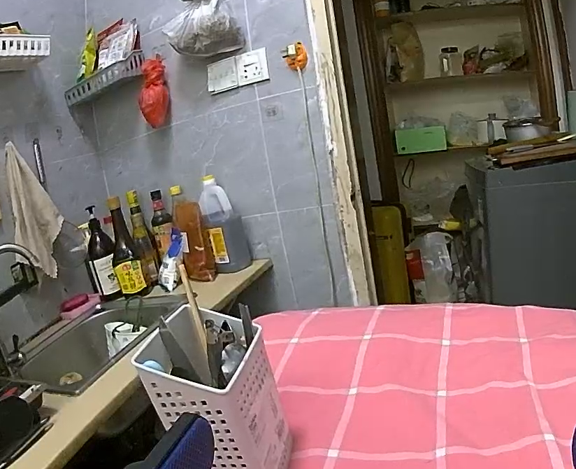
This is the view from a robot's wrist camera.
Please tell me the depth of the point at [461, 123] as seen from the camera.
That's 207.2 centimeters.
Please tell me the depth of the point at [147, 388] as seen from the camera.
That's 31.2 centimeters.
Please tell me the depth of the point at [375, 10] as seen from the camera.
That's 202.9 centimeters.
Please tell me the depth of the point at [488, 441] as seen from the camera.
That's 33.5 centimeters.
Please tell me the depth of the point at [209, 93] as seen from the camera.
That's 109.5 centimeters.
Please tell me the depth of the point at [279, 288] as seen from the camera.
That's 116.4 centimeters.
